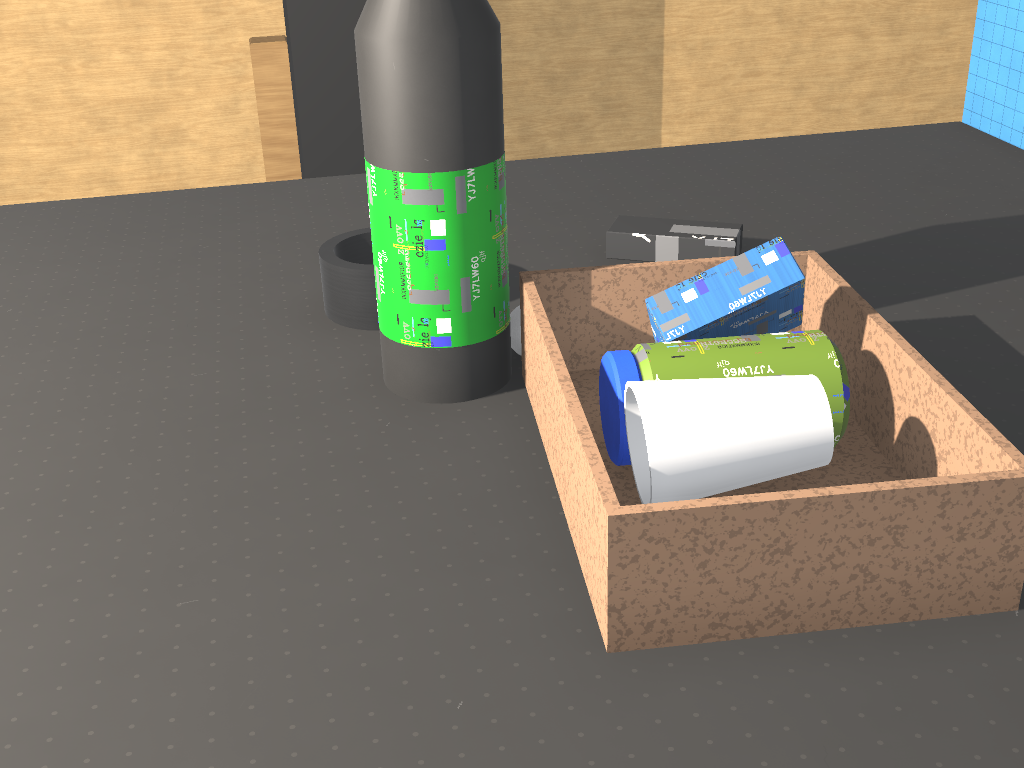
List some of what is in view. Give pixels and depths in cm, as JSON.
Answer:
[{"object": "cup", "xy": [724, 433], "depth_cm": 60.4}]

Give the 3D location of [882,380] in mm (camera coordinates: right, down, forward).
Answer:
(215, -2, 703)

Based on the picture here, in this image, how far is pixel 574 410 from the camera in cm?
61.8

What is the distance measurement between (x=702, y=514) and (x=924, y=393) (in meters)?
0.186

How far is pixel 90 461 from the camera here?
73.9 centimetres

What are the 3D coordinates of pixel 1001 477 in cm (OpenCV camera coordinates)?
(22.1, 4.2, 54.8)

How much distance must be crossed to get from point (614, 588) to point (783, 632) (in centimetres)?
8.8

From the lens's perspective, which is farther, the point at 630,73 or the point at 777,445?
the point at 630,73

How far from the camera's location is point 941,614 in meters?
0.577

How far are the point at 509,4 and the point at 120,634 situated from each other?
2.711m

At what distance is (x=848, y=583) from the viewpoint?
562 mm

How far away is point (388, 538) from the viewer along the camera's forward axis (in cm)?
65.3

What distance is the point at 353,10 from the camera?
218.4 centimetres

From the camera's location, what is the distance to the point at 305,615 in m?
0.594

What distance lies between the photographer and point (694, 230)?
1.011m

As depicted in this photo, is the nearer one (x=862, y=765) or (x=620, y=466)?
(x=862, y=765)

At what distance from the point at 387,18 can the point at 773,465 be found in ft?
1.094

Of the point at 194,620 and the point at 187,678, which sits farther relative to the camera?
the point at 194,620
